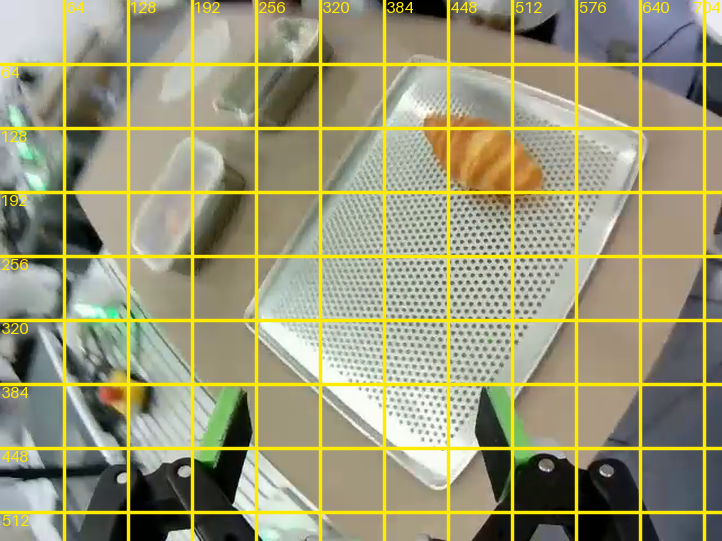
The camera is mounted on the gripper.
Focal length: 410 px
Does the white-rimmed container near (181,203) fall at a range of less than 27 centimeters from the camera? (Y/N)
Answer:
N
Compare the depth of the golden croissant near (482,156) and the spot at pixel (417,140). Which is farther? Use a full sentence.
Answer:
Comparing the spot at pixel (417,140) and the golden croissant near (482,156), the more distant object is the spot at pixel (417,140).
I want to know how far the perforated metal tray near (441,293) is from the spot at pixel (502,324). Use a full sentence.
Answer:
Taking depth into account, the perforated metal tray near (441,293) and the spot at pixel (502,324) are 6.8 centimeters apart.
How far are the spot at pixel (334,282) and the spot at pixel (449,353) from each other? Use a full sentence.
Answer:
The spot at pixel (334,282) and the spot at pixel (449,353) sit about 15.2 centimeters from each other.
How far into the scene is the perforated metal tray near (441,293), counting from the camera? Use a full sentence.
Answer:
The image puts the perforated metal tray near (441,293) at a depth of 40.0 centimeters.
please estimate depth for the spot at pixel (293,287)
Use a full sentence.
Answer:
The camera sees the spot at pixel (293,287) at a depth of 48.0 centimeters.
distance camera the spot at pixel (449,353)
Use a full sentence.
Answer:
From the lens, the spot at pixel (449,353) is about 38.3 centimeters away.
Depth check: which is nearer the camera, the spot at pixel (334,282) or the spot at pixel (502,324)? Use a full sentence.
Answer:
Between the spot at pixel (334,282) and the spot at pixel (502,324), the one that comes first in depth is the spot at pixel (502,324).
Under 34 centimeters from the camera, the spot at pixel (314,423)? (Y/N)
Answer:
N
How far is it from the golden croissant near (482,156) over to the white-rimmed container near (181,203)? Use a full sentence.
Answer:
The direct distance between the golden croissant near (482,156) and the white-rimmed container near (181,203) works out to 43.6 centimeters.
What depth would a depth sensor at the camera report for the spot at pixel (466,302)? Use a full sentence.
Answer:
From the lens, the spot at pixel (466,302) is about 38.7 centimeters away.
